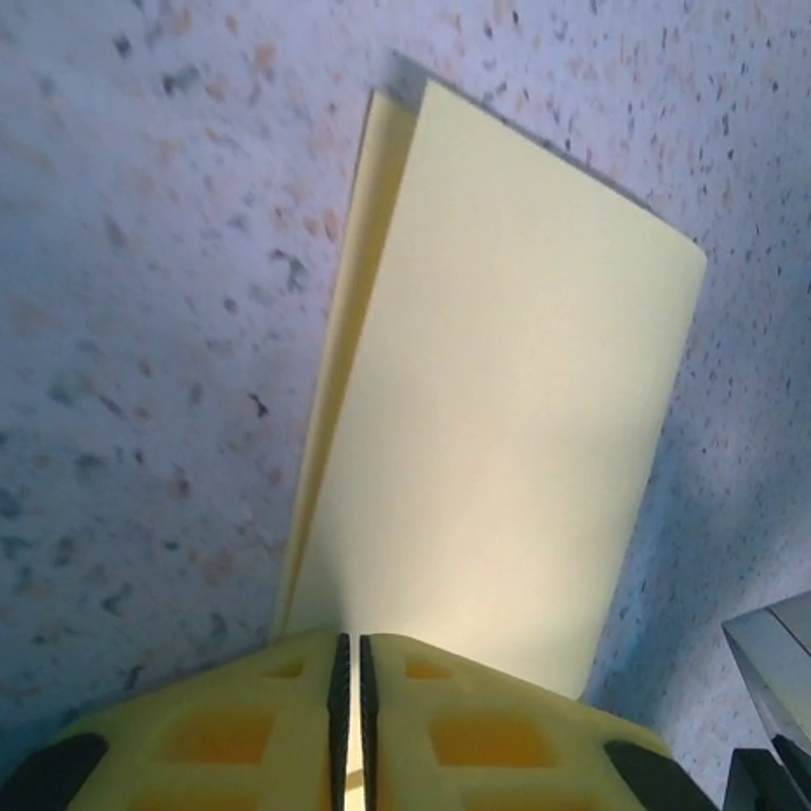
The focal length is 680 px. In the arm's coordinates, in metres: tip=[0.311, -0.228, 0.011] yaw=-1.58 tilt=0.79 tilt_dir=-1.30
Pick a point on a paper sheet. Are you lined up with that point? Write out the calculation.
Paper sheet: at (470, 509)
Going straight down, the gripper lands at: (336, 654)
Gap right in the picture ≈ 0.029 m
Gap up in the picture ≈ 0.013 m
Picture right, in the arm's axes = (cos(yaw), sin(yaw)) = (cos(-1.58), sin(-1.58)) = (-0.009, -1.000)
Picture up, in the arm's axes = (-sin(yaw), cos(yaw)) = (1.000, -0.009)
Move = gap right × picture right + gap up × picture up = 0.029 × (-0.009, -1.000) + 0.013 × (1.000, -0.009) = (0.013, -0.029) m
New position = tip + move = (0.311, -0.228) + (0.013, -0.029) = (0.324, -0.257) m
Length of the move = √(0.013² + (-0.029)²) = 0.032 m
Lined up (within 0.02 m)? 0.032 ≥ 0.02, so no
